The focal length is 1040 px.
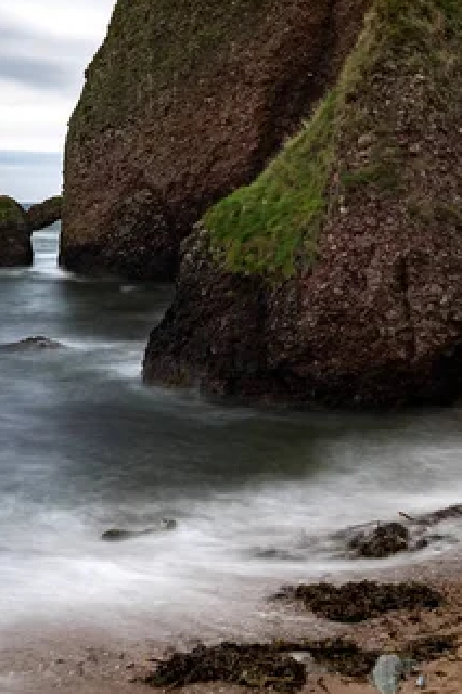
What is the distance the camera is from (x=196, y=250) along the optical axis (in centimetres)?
1710

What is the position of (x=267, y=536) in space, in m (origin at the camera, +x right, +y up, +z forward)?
(0.35, -1.82, 9.96)

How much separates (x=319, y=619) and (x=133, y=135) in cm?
2659

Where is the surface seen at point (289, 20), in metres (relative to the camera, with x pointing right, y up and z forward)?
(1.69, 9.56, 30.81)

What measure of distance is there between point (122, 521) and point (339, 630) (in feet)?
12.6

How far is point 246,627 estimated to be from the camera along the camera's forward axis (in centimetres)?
753

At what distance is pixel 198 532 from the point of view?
1013cm

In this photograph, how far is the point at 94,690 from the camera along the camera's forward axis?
6.53 meters

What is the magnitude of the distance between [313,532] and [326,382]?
5.00 meters

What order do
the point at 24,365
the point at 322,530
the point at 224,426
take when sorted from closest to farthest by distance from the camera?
the point at 322,530 → the point at 224,426 → the point at 24,365

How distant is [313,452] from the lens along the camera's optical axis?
43.0 feet

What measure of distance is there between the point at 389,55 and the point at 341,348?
4378 mm

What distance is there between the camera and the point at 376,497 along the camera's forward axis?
37.2 feet

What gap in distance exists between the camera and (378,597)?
7.85 metres

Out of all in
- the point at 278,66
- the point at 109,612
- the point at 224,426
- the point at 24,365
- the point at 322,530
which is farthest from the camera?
the point at 278,66

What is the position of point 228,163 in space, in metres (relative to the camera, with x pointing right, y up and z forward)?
(-0.08, 5.43, 30.95)

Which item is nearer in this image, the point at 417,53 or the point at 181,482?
the point at 181,482

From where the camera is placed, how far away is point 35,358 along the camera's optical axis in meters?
21.1

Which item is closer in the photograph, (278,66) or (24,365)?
(24,365)

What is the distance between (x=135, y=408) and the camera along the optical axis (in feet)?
52.0

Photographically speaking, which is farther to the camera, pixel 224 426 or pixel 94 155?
pixel 94 155

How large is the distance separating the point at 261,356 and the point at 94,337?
933 centimetres

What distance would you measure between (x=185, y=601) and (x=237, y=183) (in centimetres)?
2368
